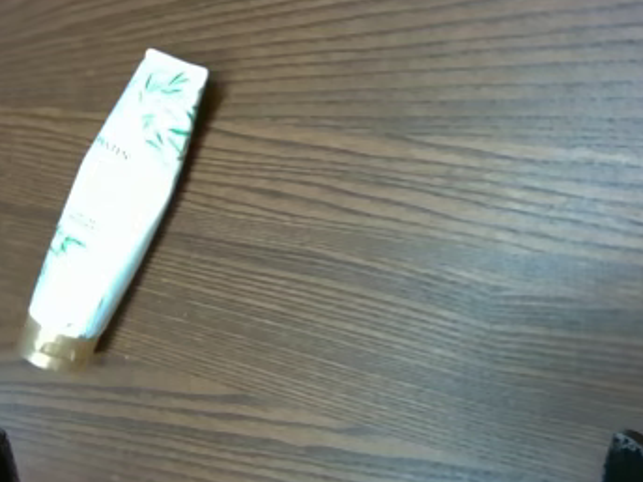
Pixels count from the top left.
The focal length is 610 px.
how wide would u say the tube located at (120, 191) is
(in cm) about 5.9 cm
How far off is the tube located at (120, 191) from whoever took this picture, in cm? about 37.5 cm
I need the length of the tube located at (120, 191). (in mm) about 211 mm
